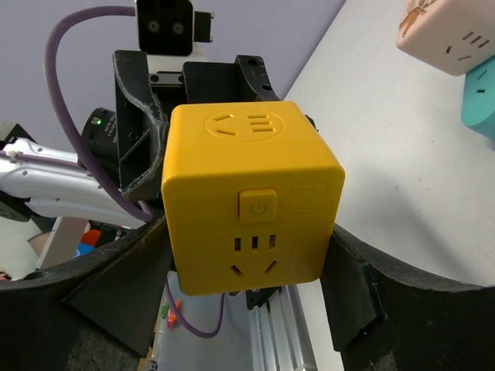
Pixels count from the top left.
Of the white charger @ x=449, y=34 and the yellow plug @ x=253, y=181, the fingertips are closer to the yellow plug.
Relative to the camera, the blue plug @ x=478, y=100 sits at a depth of 20.6 cm.
Laterally, the blue plug @ x=478, y=100 lies away from the gripper tips by 15.9 cm to the right.
